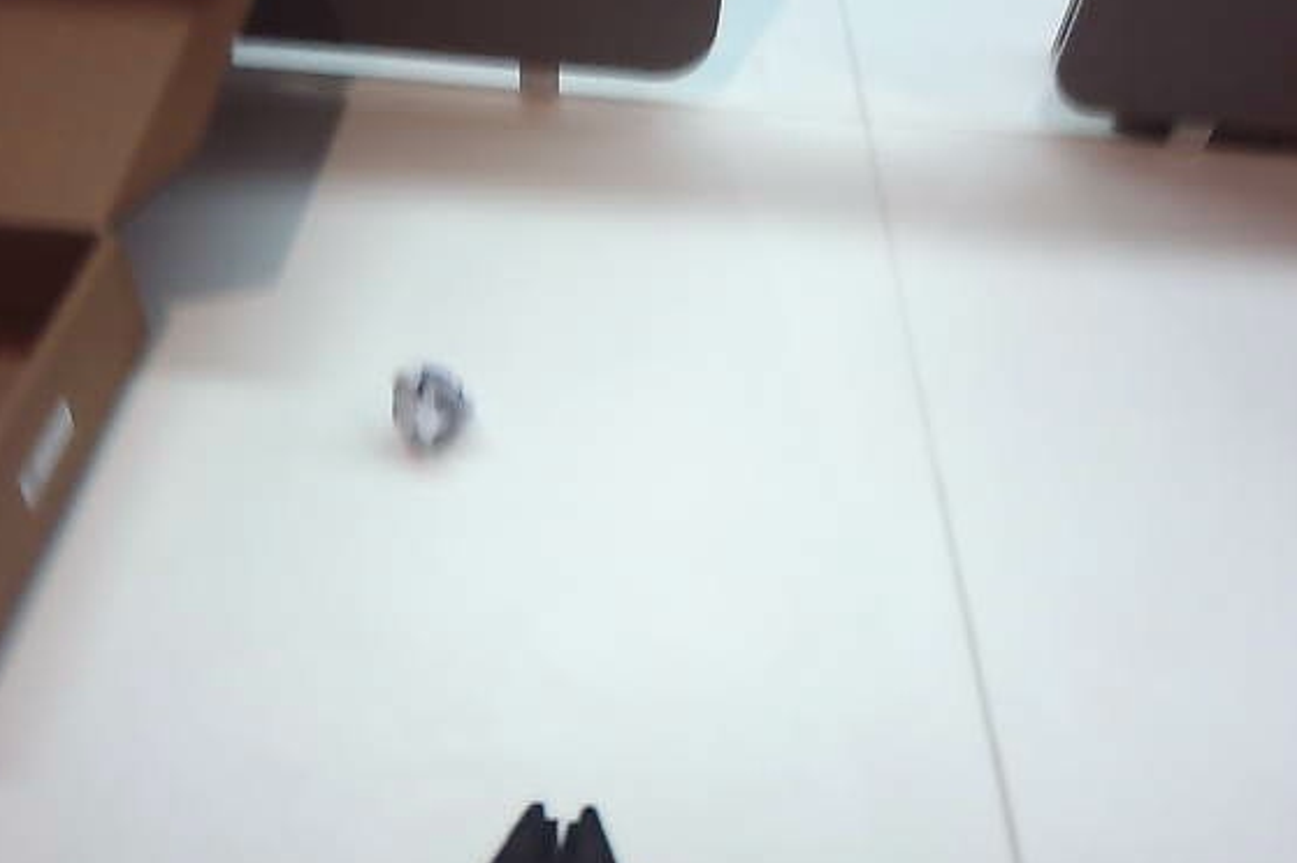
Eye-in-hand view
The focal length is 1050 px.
Could you tell me how far apart the paper ball at (428, 407) and the box at (17, 469) really are?
(A) 12.4 inches
(B) 5.8 inches
(C) 8.4 inches
(B) 5.8 inches
How wide is the paper ball from the gripper's point of view?
(A) 3.0 inches
(B) 0.8 inches
(C) 1.9 inches
(D) 1.2 inches
(D) 1.2 inches
Which object has the greater depth, the box or the paper ball?
(A) the paper ball
(B) the box
(A) the paper ball
